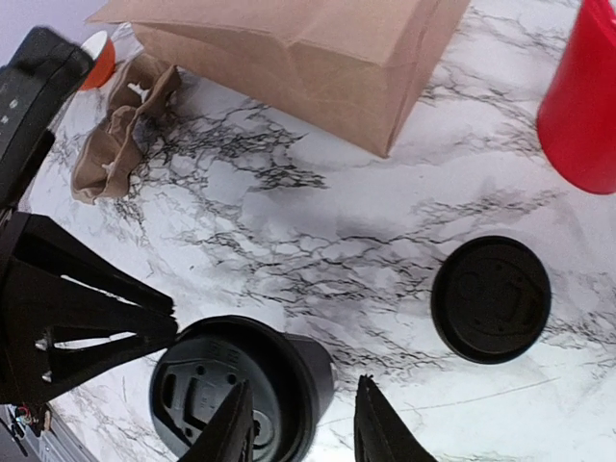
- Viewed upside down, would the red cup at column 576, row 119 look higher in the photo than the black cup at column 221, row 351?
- No.
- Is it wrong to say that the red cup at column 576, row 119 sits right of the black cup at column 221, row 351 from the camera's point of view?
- No.
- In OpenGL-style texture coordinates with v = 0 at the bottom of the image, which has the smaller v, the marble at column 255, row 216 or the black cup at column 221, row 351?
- The black cup.
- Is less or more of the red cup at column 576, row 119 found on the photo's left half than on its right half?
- Less.
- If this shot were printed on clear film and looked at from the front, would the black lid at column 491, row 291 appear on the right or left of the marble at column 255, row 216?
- Right.
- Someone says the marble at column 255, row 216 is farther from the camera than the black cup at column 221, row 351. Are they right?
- Yes.
